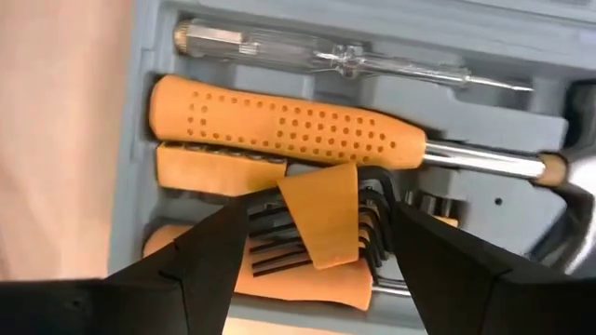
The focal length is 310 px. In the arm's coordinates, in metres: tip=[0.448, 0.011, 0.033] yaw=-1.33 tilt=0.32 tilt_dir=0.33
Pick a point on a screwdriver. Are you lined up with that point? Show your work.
Screwdriver: pixel (262, 46)
Spot straight below the gripper: (326, 220)
Error right in the image ≈ -0.025 m
Error up in the image ≈ 0.064 m
Image right, in the arm's axes = (cos(yaw), sin(yaw)) = (cos(-1.33), sin(-1.33)) = (0.238, -0.971)
Image up, in the arm's axes = (-sin(yaw), cos(yaw)) = (0.971, 0.238)
Move = error right × image right + error up × image up = -0.025 × (0.238, -0.971) + 0.064 × (0.971, 0.238) = (0.056, 0.040) m
Target = tip + move = (0.448, 0.011) + (0.056, 0.040) = (0.504, 0.051) m
Distance to move = √(0.056² + 0.040²) = 0.069 m
Lined up (within 0.02 m)? 0.069 ≥ 0.02, so no
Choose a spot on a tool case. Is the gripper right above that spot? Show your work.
Tool case: pixel (524, 41)
Spot straight below the gripper: (326, 220)
Error right in the image ≈ 0.070 m
Error up in the image ≈ 0.064 m
Image right, in the arm's axes = (cos(yaw), sin(yaw)) = (cos(-1.33), sin(-1.33)) = (0.238, -0.971)
Image up, in the arm's axes = (-sin(yaw), cos(yaw)) = (0.971, 0.238)
Move = error right × image right + error up × image up = 0.070 × (0.238, -0.971) + 0.064 × (0.971, 0.238) = (0.079, -0.053) m
Target = tip + move = (0.448, 0.011) + (0.079, -0.053) = (0.527, -0.042) m
Distance to move = √(0.079² + (-0.053)²) = 0.095 m
Lined up (within 0.02 m)? 0.095 ≥ 0.02, so no
